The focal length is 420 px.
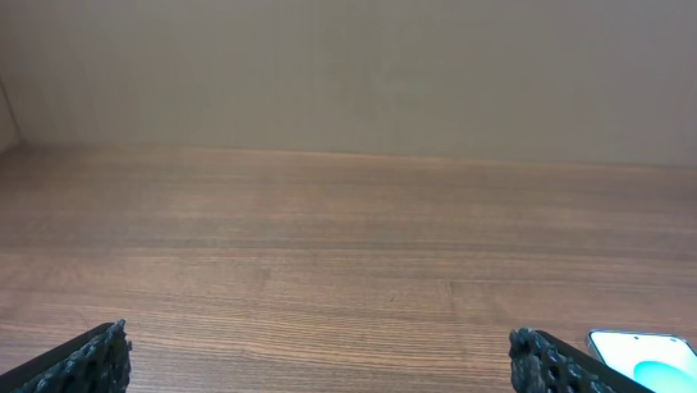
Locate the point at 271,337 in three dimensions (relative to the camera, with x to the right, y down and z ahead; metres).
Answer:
(-0.060, 0.109, 0.318)

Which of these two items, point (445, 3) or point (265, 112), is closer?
point (445, 3)

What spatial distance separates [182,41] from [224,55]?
6.1 cm

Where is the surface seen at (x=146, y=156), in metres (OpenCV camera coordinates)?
(-0.304, -0.059, 0.607)

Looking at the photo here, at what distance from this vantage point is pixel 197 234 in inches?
17.12

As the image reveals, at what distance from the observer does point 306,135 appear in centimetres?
62.6

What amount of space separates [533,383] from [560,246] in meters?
0.388

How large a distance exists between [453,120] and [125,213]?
0.450m

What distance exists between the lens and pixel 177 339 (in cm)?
31.1

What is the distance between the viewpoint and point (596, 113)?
0.592 metres

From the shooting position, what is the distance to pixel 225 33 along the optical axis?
0.560 metres

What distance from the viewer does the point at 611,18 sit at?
0.534 meters

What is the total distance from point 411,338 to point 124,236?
313 millimetres

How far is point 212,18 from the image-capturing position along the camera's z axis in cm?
55.1

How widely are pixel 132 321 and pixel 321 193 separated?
10.30 inches

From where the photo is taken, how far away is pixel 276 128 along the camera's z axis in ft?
2.045

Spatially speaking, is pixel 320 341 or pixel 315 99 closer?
pixel 320 341

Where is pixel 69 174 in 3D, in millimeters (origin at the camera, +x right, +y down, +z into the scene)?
(-385, -30, 551)

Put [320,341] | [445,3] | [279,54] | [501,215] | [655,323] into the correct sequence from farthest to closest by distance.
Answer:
[279,54] → [445,3] → [501,215] → [655,323] → [320,341]

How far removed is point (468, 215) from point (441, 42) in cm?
23.6

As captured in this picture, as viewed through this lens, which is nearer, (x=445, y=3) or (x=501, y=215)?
(x=501, y=215)

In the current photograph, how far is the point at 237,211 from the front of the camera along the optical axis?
1.563 feet

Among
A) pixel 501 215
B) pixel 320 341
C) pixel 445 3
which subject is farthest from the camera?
pixel 445 3
